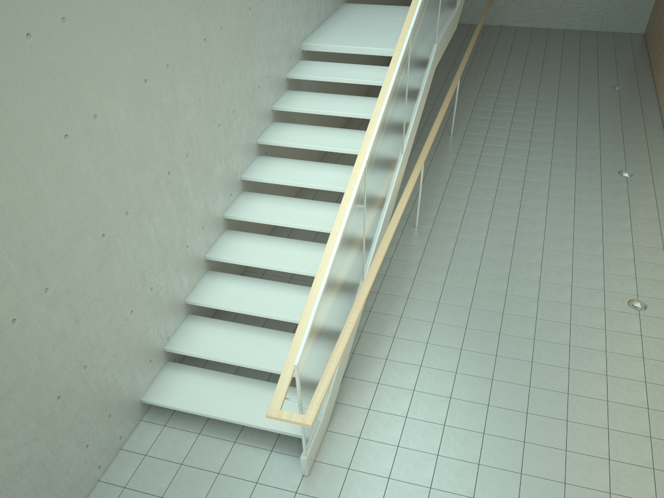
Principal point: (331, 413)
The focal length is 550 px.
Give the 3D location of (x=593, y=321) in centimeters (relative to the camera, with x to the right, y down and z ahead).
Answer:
(257, -90, 540)

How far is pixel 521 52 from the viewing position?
35.1ft

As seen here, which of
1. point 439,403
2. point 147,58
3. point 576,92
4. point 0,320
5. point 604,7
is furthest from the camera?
point 604,7

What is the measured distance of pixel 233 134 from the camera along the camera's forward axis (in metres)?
5.25

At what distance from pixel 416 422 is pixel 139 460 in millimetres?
2281

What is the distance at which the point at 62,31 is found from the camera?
3096mm

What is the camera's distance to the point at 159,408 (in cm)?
479

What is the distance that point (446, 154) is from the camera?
7878 millimetres

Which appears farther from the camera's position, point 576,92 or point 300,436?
point 576,92

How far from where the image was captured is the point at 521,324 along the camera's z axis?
5.40m

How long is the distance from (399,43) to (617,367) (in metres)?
3.52

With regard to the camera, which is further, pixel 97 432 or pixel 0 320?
pixel 97 432

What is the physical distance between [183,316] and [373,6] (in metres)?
5.39

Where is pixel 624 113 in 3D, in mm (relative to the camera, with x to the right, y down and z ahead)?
(4606, -4721, 8667)

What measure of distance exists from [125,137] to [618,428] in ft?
14.2

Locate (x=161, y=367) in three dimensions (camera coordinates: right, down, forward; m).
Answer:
(-1.50, -0.41, 4.85)

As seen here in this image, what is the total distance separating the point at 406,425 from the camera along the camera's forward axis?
15.1 feet

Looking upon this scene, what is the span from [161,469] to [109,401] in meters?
0.65

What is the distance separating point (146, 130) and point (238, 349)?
5.81ft

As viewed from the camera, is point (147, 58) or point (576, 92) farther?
point (576, 92)

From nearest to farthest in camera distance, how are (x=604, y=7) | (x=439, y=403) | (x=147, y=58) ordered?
(x=147, y=58) < (x=439, y=403) < (x=604, y=7)

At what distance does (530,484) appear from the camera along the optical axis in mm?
4186

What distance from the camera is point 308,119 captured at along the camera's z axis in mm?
7058
